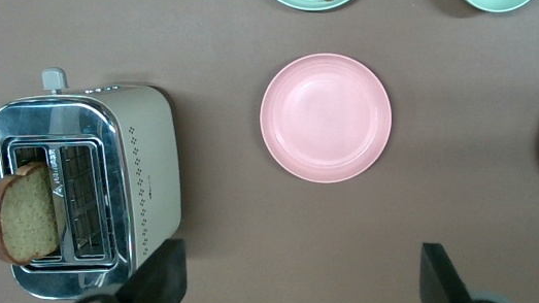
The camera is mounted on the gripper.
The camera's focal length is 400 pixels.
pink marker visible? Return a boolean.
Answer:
False
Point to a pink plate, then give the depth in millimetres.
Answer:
(326, 116), 626 mm
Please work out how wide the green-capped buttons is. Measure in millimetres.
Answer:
I don't see the green-capped buttons anywhere in the frame.
